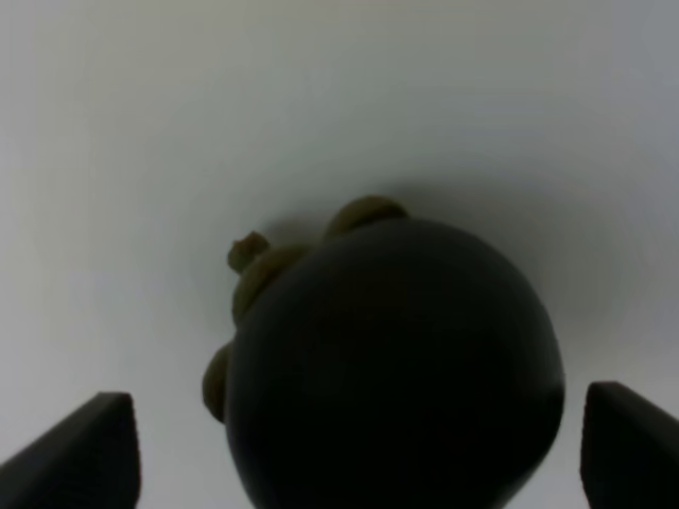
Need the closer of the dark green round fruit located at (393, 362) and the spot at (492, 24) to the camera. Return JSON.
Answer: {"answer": "dark green round fruit located at (393, 362)"}
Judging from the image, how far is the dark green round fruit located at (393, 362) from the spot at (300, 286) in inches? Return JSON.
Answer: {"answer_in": 0.9}
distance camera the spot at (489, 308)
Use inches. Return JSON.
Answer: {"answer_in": 4.5}
